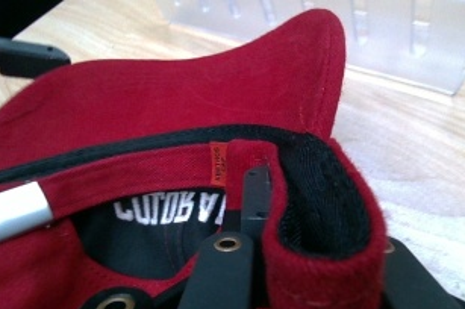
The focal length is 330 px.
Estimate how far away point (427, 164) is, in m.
0.20
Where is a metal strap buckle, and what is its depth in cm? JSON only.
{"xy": [15, 209], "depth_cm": 15.4}
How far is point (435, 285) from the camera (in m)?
0.07
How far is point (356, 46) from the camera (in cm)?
23.9
